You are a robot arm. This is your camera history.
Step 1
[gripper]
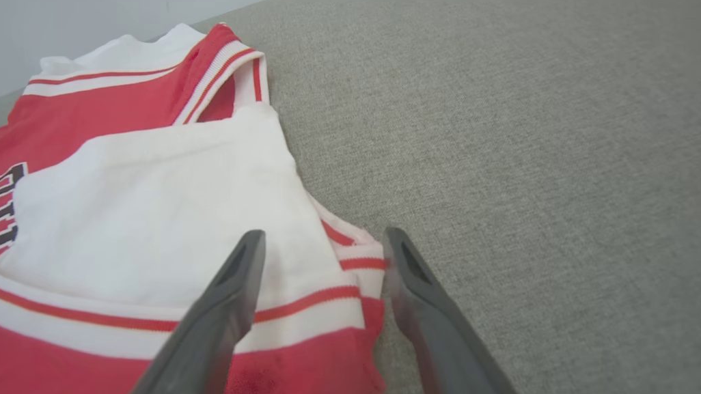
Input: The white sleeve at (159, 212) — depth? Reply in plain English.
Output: From the lens, the white sleeve at (159, 212) is about 14.3 cm away.
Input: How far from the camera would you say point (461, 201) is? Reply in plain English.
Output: From the viewpoint of this photo, point (461, 201) is 13.3 cm away.
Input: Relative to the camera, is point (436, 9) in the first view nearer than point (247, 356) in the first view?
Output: No
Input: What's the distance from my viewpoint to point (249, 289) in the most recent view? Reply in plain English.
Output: Point (249, 289) in the most recent view lies at roughly 8.8 cm from the camera.
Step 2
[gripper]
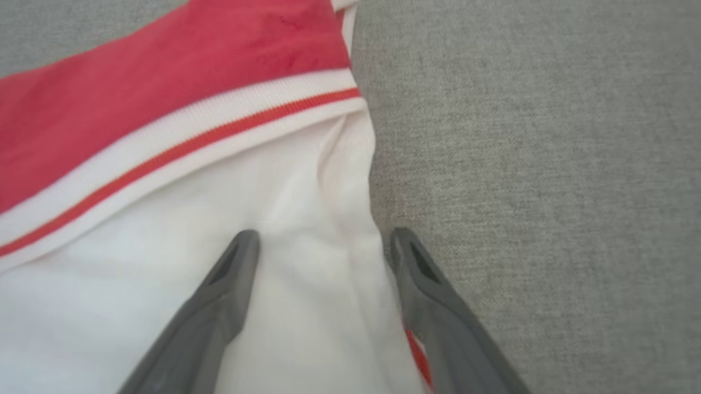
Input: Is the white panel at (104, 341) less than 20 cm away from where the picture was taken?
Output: Yes
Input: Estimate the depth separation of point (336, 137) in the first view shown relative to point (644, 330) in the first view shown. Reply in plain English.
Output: The additional distance from the camera to point (336, 137) in the first view shown, beyond point (644, 330) in the first view shown, is 7.1 cm.
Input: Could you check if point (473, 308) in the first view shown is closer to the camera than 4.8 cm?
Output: No
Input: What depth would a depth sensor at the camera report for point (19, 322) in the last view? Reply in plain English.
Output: Point (19, 322) in the last view lies at roughly 9.5 cm from the camera.
